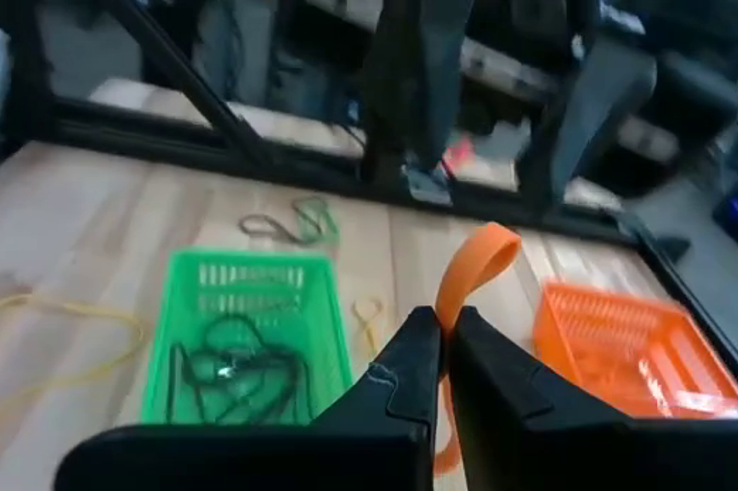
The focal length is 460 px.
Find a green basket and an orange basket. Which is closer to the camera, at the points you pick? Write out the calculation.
Green basket: pixel (248, 361), depth: about 33.1 cm
Orange basket: pixel (621, 341), depth: about 44.8 cm
Depths: 33.1 < 44.8
Closer: green basket
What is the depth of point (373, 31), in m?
0.189
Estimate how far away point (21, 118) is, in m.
0.445
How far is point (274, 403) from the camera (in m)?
0.311
